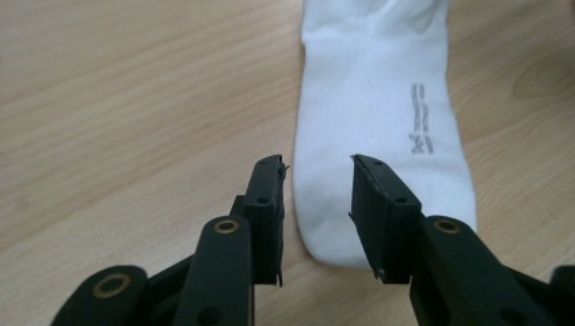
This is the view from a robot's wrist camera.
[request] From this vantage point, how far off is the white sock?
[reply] 160 millimeters.
